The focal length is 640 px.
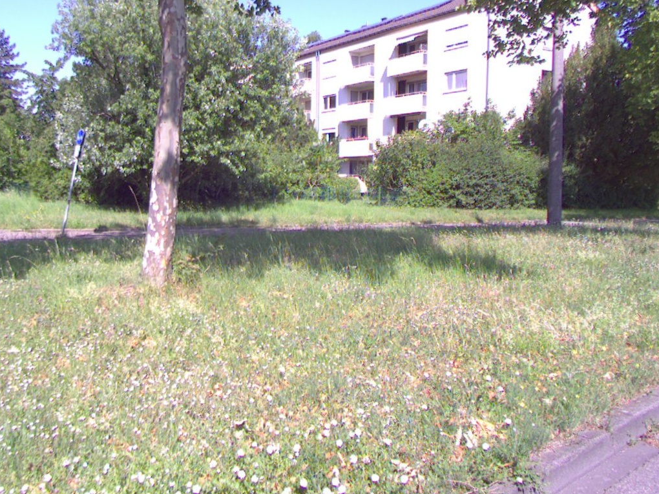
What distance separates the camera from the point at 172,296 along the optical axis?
7.20m

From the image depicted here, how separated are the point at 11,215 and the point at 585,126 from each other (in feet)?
97.4

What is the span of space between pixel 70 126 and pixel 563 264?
23.1 meters

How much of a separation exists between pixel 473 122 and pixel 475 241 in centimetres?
2368

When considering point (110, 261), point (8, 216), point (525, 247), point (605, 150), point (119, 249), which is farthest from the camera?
point (605, 150)

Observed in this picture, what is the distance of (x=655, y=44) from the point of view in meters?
27.9

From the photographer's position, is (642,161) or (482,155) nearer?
(482,155)

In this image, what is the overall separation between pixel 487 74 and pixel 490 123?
20.8 feet

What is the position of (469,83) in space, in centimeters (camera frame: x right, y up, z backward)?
(884, 1012, -4241)

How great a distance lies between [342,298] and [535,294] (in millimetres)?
2541

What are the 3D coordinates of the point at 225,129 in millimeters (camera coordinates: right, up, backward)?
(-4051, 4378, -24397)

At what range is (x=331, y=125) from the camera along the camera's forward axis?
53615mm

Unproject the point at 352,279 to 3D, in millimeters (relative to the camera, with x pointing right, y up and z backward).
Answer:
(276, -415, -8657)

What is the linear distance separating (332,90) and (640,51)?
27737 millimetres

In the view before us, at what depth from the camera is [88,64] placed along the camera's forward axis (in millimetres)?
21015

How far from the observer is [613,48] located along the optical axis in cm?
3908

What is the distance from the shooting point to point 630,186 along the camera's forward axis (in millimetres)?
40398

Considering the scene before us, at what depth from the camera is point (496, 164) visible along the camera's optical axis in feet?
108

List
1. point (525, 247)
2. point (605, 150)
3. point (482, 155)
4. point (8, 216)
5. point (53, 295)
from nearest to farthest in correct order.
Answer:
point (53, 295) → point (525, 247) → point (8, 216) → point (482, 155) → point (605, 150)

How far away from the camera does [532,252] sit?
13.1 m

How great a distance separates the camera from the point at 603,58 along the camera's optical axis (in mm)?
39020

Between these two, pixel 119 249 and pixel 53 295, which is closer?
pixel 53 295

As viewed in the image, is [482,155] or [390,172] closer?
[390,172]
